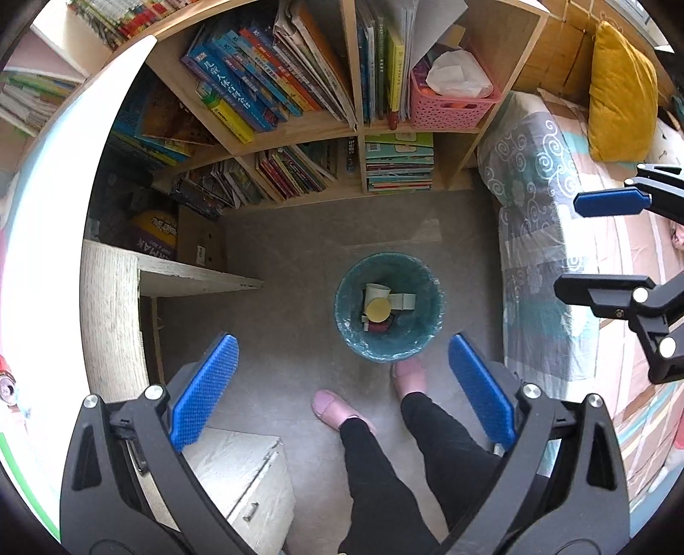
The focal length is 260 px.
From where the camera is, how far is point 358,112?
0.445 meters

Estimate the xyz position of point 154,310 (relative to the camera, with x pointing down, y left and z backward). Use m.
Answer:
(0.162, 0.704, -0.794)

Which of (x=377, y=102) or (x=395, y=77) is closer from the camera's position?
(x=395, y=77)

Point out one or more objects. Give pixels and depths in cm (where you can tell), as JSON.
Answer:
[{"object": "round yellow lid", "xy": [378, 310], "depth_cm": 75.7}, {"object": "wooden bookshelf", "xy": [359, 132], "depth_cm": 51.6}, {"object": "teal-lined trash bin", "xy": [347, 314], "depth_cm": 60.4}, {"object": "desk", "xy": [111, 308]}, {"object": "pink basket", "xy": [453, 103], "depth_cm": 40.1}, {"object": "bed", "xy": [543, 239], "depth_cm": 46.2}]

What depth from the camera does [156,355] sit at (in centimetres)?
77.6

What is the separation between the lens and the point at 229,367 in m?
0.101

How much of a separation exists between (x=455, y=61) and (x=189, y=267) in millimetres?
670

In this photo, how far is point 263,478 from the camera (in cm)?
54.7

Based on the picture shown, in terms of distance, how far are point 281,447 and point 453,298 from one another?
0.806m

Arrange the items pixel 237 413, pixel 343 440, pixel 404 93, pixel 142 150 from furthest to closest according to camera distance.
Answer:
pixel 237 413 > pixel 343 440 > pixel 142 150 > pixel 404 93

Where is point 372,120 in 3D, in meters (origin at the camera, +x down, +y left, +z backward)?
(-0.315, -0.063, -0.503)

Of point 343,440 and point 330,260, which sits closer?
point 343,440

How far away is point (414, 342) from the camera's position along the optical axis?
0.586 m

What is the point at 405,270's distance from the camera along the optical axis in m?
0.649

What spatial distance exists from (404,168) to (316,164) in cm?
26.6

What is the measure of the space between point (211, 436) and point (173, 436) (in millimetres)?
990

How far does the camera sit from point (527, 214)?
0.515 metres

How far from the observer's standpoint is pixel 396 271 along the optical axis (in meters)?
0.679
